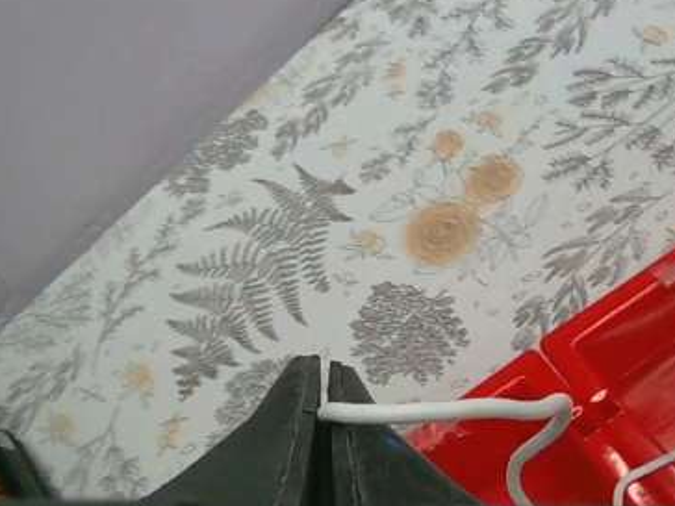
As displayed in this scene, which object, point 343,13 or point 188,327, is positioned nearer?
point 188,327

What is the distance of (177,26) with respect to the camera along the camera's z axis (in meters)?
0.455

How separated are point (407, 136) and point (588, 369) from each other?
8.46 inches

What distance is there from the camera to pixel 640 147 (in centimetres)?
37.8

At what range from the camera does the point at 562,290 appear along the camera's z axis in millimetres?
357

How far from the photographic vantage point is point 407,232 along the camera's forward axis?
40.4 centimetres

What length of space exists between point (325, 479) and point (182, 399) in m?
0.325

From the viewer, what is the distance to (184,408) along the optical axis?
40.2 centimetres

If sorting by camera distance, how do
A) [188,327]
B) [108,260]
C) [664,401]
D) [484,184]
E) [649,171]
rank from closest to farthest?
1. [664,401]
2. [649,171]
3. [484,184]
4. [188,327]
5. [108,260]

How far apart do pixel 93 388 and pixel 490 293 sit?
0.787 ft

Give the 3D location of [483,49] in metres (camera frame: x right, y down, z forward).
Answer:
(0.088, -0.123, 0.446)

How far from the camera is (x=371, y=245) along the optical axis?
1.341 feet

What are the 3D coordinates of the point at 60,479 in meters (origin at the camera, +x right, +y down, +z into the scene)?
(-0.159, 0.130, 0.409)

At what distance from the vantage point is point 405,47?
0.469m

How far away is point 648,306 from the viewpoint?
266 millimetres

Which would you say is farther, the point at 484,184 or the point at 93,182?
the point at 93,182

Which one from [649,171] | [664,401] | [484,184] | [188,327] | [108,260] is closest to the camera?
[664,401]

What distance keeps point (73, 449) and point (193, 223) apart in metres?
0.154

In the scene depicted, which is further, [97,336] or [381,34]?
[381,34]

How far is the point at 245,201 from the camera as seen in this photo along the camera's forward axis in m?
0.457

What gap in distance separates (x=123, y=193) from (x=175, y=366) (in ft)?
0.456

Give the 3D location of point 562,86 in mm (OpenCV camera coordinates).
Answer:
(126, -93, 413)

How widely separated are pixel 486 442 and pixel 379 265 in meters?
0.148
